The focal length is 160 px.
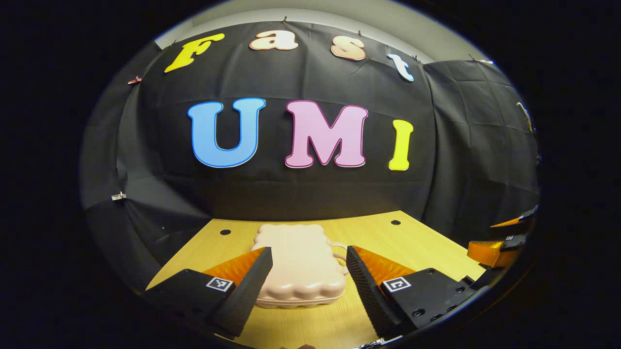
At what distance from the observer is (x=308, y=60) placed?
49.9cm

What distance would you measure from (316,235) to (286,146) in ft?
1.31

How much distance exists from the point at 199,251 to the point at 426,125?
4.373 ft

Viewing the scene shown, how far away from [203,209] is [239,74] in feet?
2.42

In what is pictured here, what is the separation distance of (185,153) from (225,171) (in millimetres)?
223

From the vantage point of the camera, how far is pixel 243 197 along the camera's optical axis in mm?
653

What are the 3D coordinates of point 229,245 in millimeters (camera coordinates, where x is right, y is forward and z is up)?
(-327, 516, -309)

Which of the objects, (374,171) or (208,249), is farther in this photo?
(374,171)

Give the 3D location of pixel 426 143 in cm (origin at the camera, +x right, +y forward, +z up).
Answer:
(68.2, 70.4, 23.0)

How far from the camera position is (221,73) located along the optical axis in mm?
433

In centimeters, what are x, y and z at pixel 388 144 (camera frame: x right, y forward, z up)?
(38.0, 67.0, 18.5)

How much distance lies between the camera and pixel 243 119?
52.0 cm

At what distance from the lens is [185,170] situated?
54.1 centimetres

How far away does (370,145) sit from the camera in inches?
26.00

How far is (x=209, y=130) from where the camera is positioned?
497 millimetres

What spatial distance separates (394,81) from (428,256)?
95.3cm

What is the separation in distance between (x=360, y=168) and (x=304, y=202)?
314 mm

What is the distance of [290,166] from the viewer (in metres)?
0.63

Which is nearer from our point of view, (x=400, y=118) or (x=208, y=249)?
(x=208, y=249)

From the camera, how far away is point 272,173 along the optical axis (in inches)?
24.86
